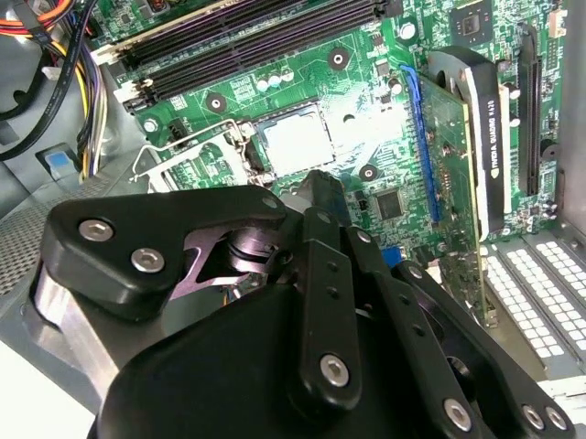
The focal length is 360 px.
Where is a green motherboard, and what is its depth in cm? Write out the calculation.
Location: (326, 95)
Opposite edges: (137, 159), (554, 159)
Size in the image = 554 − 137 = 417 px
Real size ≈ 26.4 cm
Distance from the camera = focal length × real size ÷ size in the image = 360 × 26.4 ÷ 417 = 22.8 cm
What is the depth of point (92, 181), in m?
0.215
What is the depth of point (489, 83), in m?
0.142
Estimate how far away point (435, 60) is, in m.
0.171
